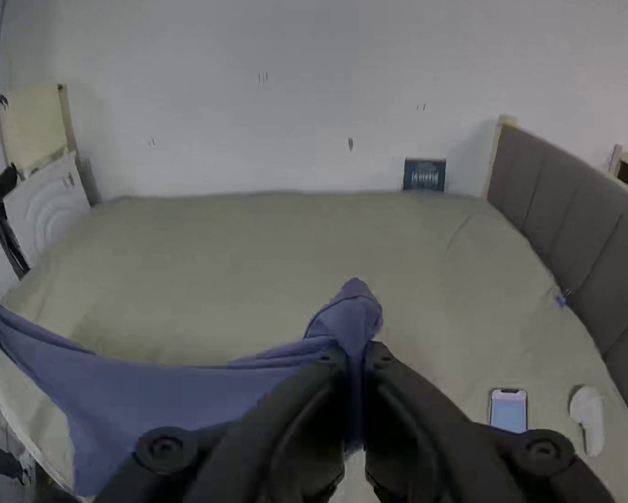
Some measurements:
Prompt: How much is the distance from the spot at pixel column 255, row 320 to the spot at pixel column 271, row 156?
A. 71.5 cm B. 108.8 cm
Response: A

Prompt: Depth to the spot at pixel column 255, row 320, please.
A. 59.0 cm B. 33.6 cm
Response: A

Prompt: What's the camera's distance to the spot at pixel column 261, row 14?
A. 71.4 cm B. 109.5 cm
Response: A

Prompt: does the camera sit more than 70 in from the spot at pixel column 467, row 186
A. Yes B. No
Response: B

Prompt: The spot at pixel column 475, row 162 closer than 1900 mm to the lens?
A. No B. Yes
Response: B

